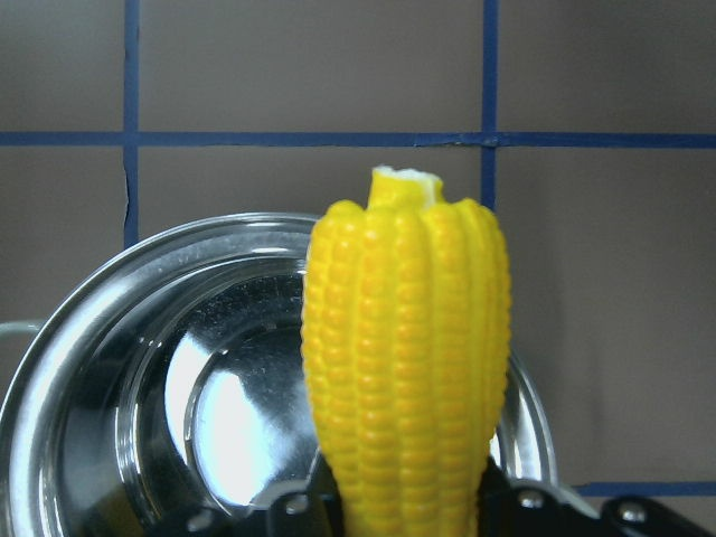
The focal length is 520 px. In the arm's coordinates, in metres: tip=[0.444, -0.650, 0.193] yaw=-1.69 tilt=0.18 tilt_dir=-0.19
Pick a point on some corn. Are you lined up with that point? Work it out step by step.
Corn: pixel (406, 329)
Spot straight below the gripper: (399, 457)
Gap right in the image ≈ 0.000 m
Gap up in the image ≈ 0.040 m
Image right, in the arm's axes = (cos(yaw), sin(yaw)) = (cos(-1.69), sin(-1.69)) = (-0.119, -0.993)
Image up, in the arm's axes = (-sin(yaw), cos(yaw)) = (0.993, -0.119)
Move = gap right × image right + gap up × image up = 0.000 × (-0.119, -0.993) + 0.040 × (0.993, -0.119) = (0.040, -0.005) m
Target = tip + move = (0.444, -0.650) + (0.040, -0.005) = (0.484, -0.655) m
Length of the move = √(0.040² + (-0.005)²) = 0.040 m
Lined up (within 0.02 m)? 0.040 ≥ 0.02, so no
